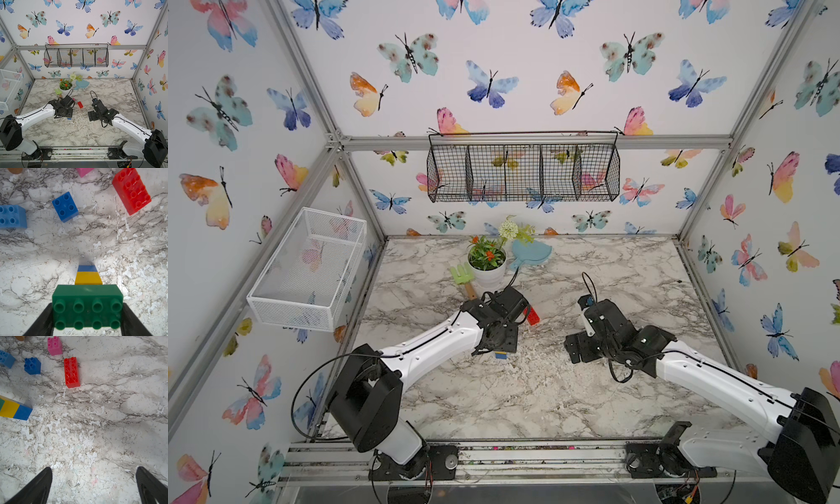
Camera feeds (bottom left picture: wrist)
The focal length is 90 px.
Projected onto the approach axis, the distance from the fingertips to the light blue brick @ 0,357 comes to 23cm.
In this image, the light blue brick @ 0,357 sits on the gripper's left.
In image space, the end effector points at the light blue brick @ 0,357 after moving up.
